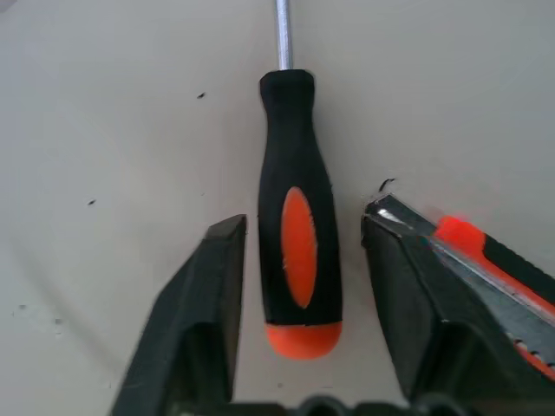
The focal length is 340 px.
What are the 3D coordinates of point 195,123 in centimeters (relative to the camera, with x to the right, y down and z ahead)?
(-2.9, -3.0, 12.2)

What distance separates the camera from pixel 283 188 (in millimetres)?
100

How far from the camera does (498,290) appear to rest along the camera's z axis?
3.60 inches

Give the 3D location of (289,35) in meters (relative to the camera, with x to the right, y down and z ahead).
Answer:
(0.004, -0.059, 0.117)

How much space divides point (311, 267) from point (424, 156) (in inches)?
2.10

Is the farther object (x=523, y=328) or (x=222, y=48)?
(x=222, y=48)

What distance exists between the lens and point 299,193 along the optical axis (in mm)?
98

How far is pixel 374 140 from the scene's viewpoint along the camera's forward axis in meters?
0.114

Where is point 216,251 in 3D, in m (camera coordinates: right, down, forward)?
(-0.015, 0.011, 0.084)

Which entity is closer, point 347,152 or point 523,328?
point 523,328

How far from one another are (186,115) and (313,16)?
57 mm

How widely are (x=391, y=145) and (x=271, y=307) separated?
0.213 ft

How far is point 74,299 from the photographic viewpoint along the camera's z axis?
0.123 m

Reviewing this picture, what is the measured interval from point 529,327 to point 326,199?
64 millimetres

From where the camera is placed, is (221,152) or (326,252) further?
(221,152)

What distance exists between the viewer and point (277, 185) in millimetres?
101

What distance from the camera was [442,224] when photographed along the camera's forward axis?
102 mm

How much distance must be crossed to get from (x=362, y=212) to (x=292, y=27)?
0.069 m

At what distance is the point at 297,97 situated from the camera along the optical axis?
0.342ft

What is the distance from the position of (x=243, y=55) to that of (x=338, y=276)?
8.4 centimetres

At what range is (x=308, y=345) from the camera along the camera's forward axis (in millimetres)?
97
